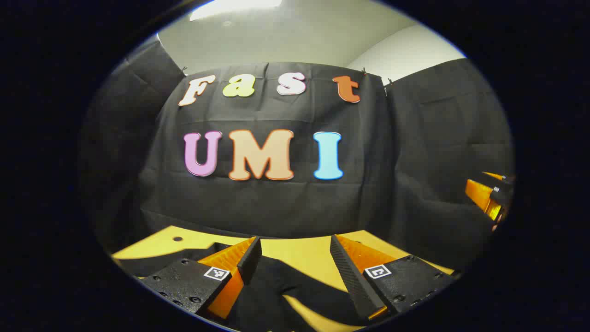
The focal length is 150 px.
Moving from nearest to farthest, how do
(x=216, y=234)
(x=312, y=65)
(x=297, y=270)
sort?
(x=297, y=270) < (x=216, y=234) < (x=312, y=65)

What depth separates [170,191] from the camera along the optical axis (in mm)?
692

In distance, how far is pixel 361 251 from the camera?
0.10 meters

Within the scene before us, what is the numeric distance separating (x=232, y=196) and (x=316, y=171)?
0.48 m

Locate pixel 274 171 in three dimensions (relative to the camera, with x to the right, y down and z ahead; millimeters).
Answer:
(-106, 24, 744)

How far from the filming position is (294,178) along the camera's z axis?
75.0 centimetres

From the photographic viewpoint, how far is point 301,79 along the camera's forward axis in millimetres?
792

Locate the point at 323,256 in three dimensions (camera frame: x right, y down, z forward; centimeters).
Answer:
(10.8, 37.8, 44.7)

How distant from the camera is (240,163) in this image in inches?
29.00

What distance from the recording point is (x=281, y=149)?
74.8 cm

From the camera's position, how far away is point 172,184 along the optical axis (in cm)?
69.9

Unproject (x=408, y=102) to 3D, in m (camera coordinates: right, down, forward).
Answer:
(0.749, -0.489, 0.653)

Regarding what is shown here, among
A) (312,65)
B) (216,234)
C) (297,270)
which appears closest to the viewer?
(297,270)

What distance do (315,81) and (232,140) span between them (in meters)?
0.66

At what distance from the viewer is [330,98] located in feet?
2.53

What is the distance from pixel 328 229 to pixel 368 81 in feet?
3.76

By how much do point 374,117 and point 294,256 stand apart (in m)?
0.92

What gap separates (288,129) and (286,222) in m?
0.56

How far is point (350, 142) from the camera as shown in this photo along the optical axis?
2.510ft

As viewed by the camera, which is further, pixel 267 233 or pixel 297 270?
pixel 267 233

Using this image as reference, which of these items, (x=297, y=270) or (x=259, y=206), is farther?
(x=259, y=206)

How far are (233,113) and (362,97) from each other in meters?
0.82
